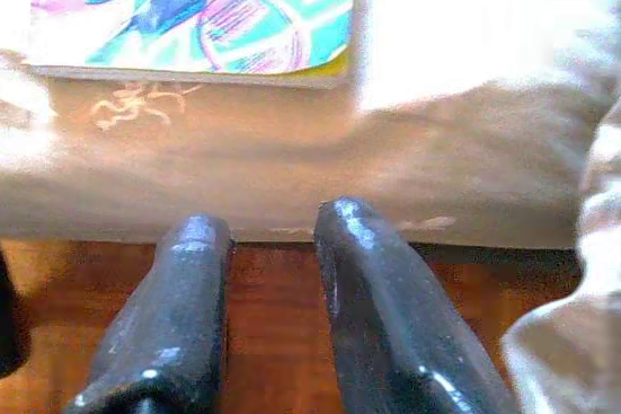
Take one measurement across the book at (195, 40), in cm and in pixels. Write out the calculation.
Actual size ≈ 15.3 cm
Endpoints: (29, 40), (348, 40)
Size in pixels = 348 − 29 = 319 px
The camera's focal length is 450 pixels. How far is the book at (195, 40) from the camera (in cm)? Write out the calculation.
Distance from the camera = focal length × actual size ÷ size in pixels = 450 × 15.3 ÷ 319 = 21.6 cm
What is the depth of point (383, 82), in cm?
22.4
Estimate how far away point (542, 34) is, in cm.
21.2
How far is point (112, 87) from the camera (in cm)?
22.5
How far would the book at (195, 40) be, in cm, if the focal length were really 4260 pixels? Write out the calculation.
Distance from the camera = focal length × actual size ÷ size in pixels = 4260 × 15.3 ÷ 319 = 204.3 cm
